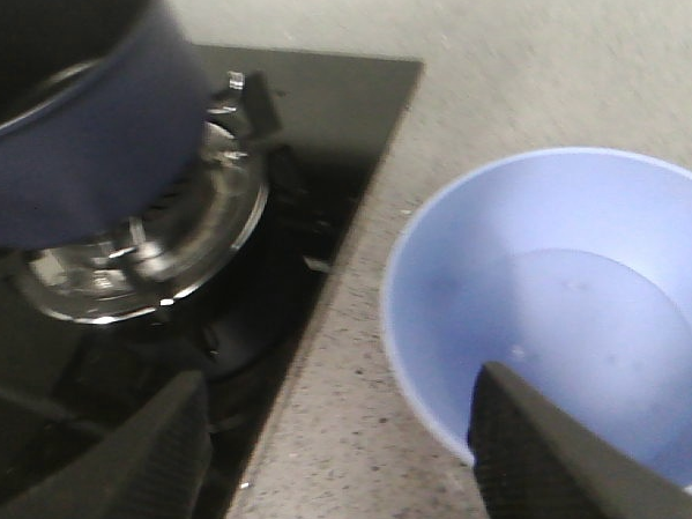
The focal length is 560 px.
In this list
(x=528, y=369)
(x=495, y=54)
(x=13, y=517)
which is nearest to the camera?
(x=13, y=517)

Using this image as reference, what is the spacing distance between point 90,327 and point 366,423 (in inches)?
6.97

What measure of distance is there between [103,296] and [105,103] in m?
0.135

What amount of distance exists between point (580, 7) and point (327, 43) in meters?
0.191

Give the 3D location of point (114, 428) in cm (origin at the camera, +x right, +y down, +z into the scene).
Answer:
(-12.2, 8.9, 30.0)

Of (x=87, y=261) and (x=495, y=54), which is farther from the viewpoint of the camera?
(x=495, y=54)

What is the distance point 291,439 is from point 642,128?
271 millimetres

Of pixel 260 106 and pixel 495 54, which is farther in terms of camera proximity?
pixel 495 54

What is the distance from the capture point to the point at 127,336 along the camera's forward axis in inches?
12.98

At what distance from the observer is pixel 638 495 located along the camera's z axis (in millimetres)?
69

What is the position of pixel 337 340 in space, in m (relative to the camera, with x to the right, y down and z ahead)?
(-0.004, 0.044, 0.308)

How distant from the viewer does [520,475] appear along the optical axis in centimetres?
9.1

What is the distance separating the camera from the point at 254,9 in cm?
50.8

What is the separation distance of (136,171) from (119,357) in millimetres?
113

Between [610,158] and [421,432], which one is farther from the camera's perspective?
[421,432]

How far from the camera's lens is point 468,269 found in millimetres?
291

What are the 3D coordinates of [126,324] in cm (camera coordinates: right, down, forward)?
(-12.9, 3.8, 33.5)

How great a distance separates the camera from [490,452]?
0.345ft

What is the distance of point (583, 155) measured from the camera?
255 millimetres

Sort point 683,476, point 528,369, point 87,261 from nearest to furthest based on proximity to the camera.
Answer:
point 683,476, point 528,369, point 87,261

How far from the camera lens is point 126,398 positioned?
12.15 inches

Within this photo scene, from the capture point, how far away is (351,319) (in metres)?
0.313

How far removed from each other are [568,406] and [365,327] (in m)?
0.108
